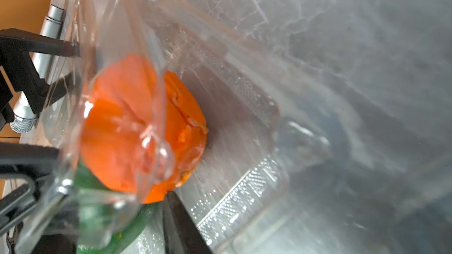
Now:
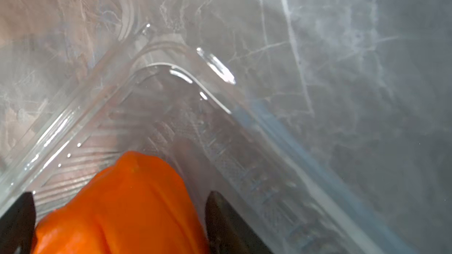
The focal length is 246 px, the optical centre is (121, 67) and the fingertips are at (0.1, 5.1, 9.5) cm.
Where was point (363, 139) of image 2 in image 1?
[310, 18]
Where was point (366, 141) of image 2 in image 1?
[312, 19]
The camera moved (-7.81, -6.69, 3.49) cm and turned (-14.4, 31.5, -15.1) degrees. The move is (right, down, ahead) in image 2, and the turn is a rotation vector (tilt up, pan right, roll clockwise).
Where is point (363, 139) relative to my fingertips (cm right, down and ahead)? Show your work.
Same point in image 1: (310, 18)
Lens distortion: small
Without the rotation = (310, 18) rotated by (14.4, -31.5, 15.1) degrees = (165, -5)
Disparity in x = 165 - 363 = -198 px
Pixels from centre = 165 - 121 = 44 px
Depth = (focal length * move right - pixels from centre * move ahead) / disparity = (246 * (-7.81) - 44 * 3.49) / (-198) = (-1921.26 - 153.56) / (-198) = -2074.82 / (-198) = 10.5 cm
Right of the camera: about 10.4 cm
Down from the camera: about 2.9 cm
Offset = (right, down, depth) - fingertips = (10.4, 2.9, 10.5) - (0.1, 5.1, 9.5) = (10.3, -2.2, 1.0) cm
Between the fingers? no
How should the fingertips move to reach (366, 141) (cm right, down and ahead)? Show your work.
Same point in image 1: (312, 19)
Lens distortion: small
Without the rotation = (312, 19) rotated by (14.4, -31.5, 15.1) degrees = (165, -3)
Disparity in x = 165 - 366 = -201 px
Pixels from centre = 165 - 121 = 44 px
Depth = (focal length * move right - pixels from centre * move ahead) / disparity = (246 * (-7.81) - 44 * 3.49) / (-201) = (-1921.26 - 153.56) / (-201) = -2074.82 / (-201) = 10.3 cm
Right of the camera: about 10.3 cm
Down from the camera: about 2.9 cm
Offset = (right, down, depth) - fingertips = (10.3, 2.9, 10.3) - (0.1, 5.1, 9.5) = (10.2, -2.2, 0.8) cm
Between the fingers? no
